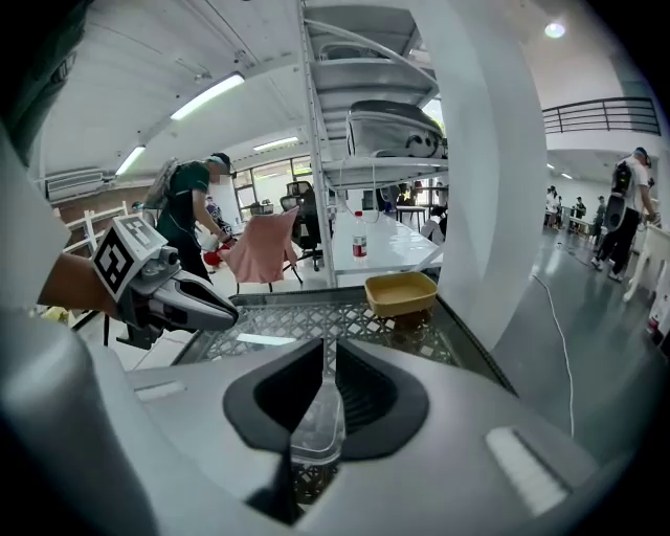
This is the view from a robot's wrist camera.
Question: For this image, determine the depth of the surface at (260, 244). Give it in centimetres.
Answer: Its depth is about 116.0 cm.

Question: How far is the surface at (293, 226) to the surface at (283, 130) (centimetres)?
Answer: Straight line: 297.7 cm.

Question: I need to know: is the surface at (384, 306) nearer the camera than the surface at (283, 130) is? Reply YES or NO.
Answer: YES.

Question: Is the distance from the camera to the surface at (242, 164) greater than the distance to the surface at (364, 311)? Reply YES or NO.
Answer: YES.

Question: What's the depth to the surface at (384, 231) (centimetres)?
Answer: That's 108.5 cm.

